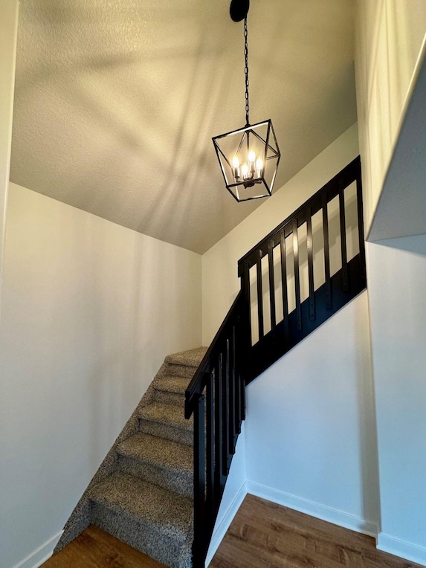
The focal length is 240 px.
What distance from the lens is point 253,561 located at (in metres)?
1.45

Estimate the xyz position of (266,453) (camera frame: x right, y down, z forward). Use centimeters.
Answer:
(46, 148, 207)

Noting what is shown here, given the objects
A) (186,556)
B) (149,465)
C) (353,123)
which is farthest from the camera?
(353,123)

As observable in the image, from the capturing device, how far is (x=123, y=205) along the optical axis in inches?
79.3

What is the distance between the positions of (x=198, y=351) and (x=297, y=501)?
1.66 m

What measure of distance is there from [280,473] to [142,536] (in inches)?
45.0

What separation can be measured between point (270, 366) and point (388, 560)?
133cm

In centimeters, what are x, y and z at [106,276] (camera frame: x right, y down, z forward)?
(-88, -6, 200)

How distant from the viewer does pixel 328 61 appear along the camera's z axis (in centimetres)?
192

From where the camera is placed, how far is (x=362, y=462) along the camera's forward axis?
1782 millimetres

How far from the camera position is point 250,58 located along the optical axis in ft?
5.48

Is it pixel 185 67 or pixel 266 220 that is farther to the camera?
pixel 266 220

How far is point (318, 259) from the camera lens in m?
2.65

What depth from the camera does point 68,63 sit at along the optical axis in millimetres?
1200

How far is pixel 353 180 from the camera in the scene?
6.61 feet

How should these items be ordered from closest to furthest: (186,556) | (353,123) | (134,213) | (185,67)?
1. (186,556)
2. (185,67)
3. (134,213)
4. (353,123)

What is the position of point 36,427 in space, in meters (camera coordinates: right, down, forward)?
(-1.10, 0.89, 1.46)

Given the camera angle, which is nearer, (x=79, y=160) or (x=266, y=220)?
(x=79, y=160)

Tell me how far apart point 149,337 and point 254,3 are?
2.50m

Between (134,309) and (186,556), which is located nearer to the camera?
(186,556)

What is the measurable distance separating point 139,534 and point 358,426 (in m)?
1.68

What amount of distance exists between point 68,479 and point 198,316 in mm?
2058

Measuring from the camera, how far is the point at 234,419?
190cm
